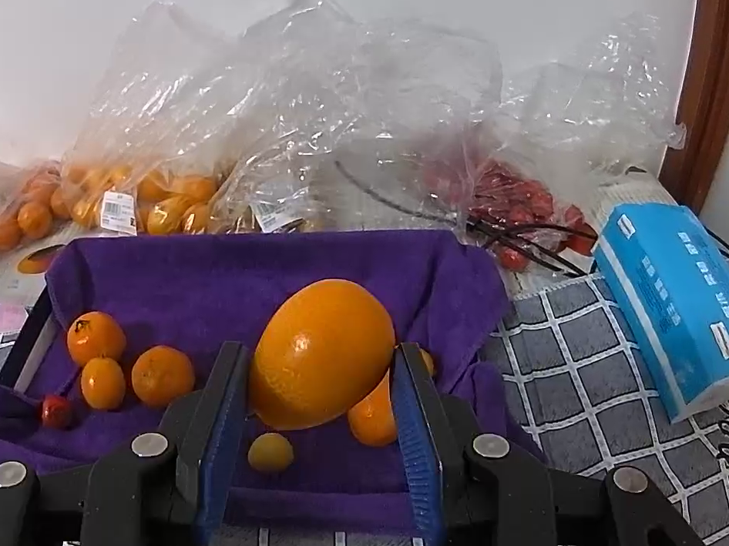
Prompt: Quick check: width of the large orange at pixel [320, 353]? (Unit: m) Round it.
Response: 0.04 m

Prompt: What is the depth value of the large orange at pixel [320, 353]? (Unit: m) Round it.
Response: 0.11 m

